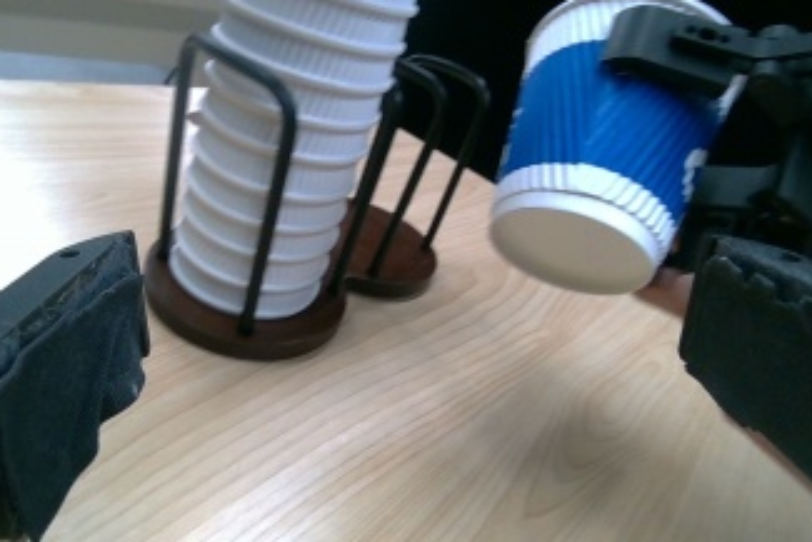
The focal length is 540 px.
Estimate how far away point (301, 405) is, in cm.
23.7
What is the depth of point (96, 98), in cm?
45.5
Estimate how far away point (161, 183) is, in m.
0.37
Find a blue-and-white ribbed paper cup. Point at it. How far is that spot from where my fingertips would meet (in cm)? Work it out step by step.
Where the fingertips would meet: pixel (405, 252), depth ≈ 11.2 cm
Blue-and-white ribbed paper cup: pixel (613, 136), depth ≈ 16.7 cm
Forward = object depth - fingertip depth = 16.7 - 11.2 = 5.5 cm
Right of the fingertips ≈ 6.9 cm
Down from the fingertips ≈ -3.5 cm
Straight-line distance = √(forward² + right² + down²) = √(5.5² + 6.9² + (-3.5)²) = 9.5 cm
